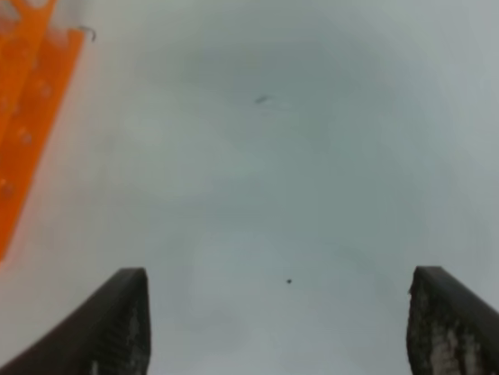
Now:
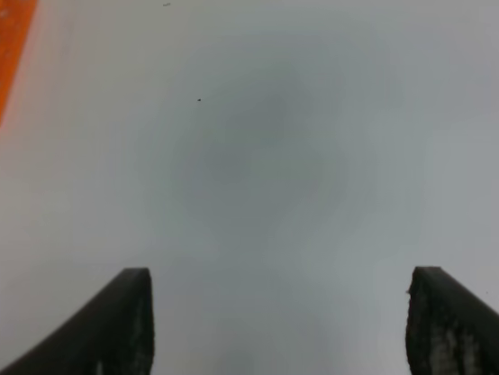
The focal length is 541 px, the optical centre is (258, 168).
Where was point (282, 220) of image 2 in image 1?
out of view
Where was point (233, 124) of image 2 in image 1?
[334, 351]
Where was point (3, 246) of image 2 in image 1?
out of view
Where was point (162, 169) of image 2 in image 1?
out of view
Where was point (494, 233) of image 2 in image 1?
out of view
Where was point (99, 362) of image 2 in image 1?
on the gripper
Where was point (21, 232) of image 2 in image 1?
out of view
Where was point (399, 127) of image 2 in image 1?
out of view
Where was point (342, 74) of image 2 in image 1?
out of view
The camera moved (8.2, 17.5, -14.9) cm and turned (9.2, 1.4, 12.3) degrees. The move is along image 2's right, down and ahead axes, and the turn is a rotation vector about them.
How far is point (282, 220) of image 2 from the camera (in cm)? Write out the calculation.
Match in image 1: out of view, so can't triangulate
Depth by eye ~ 39.3 cm
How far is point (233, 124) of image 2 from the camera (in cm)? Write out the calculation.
Match in image 1: (334, 351)
Lens distortion: small
Corrected for the turn = (334, 351) rotated by (-9.2, -1.4, -12.3) degrees = (375, 432)
Parallax in y = 432 - 124 = 308 px
Pixels from centre = 432 - 168 = 264 px
Depth = (focal length * move down - pixels from centre * move ahead) / parallax = (541 * 17.5 - 264 * (-14.9)) / 308 = (9467.5 - (-3933.6)) / 308 = 13401.1 / 308 = 43.5 cm
